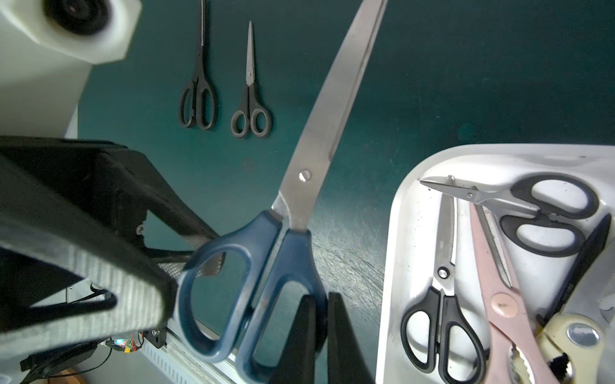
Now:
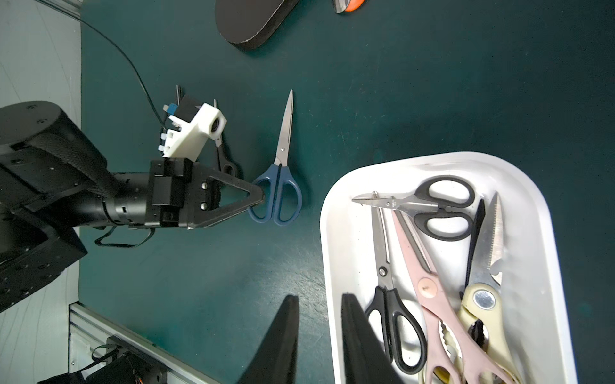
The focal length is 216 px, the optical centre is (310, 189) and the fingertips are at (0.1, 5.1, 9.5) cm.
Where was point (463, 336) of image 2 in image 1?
[542, 369]
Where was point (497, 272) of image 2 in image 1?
[610, 308]
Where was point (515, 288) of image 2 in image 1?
out of view
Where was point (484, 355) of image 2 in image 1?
out of view
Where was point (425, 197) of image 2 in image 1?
[524, 197]
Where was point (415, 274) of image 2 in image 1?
[490, 286]
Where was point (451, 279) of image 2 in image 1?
[531, 298]
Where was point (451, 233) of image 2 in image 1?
[547, 246]
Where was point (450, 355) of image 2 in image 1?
out of view
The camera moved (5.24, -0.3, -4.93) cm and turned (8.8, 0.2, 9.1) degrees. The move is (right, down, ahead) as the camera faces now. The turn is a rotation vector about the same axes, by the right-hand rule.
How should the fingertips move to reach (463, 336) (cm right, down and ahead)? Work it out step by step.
Same point in image 1: (542, 369)
Lens distortion: small
Without the rotation = (542, 369) rotated by (-8.8, -0.2, -9.1) degrees = (605, 385)
Shift in x = 605 - 463 = 142 px
Pixels from centre = 605 - 310 = 295 px
Depth = (focal length × move right - pixels from centre × move ahead) / shift = (216 × 5.24 - 295 × (-4.93)) / 142 = (1131.84 - (-1454.35)) / 142 = 2586.19 / 142 = 18.2 cm
Right of the camera ≈ 12.9 cm
Down from the camera ≈ 11.6 cm
From the fingertips = (right, down, depth) - fingertips = (12.9, 11.6, 18.2) - (0.1, 5.1, 9.5) = (12.8, 6.5, 8.7) cm
Between the fingers? no
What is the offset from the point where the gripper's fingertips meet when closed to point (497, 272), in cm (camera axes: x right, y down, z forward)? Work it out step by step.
Same point in image 1: (610, 308)
Lens distortion: small
Without the rotation = (610, 308) rotated by (-8.8, -0.2, -9.1) degrees = (652, 299)
Shift in x = 652 - 497 = 155 px
Pixels from centre = 652 - 310 = 342 px
Depth = (focal length × move right - pixels from centre × move ahead) / shift = (216 × 5.24 - 342 × (-4.93)) / 155 = (1131.84 - (-1686.06)) / 155 = 2817.9 / 155 = 18.2 cm
Right of the camera ≈ 15.9 cm
Down from the camera ≈ 6.6 cm
From the fingertips = (right, down, depth) - fingertips = (15.9, 6.6, 18.2) - (0.1, 5.1, 9.5) = (15.8, 1.5, 8.7) cm
Between the fingers? no
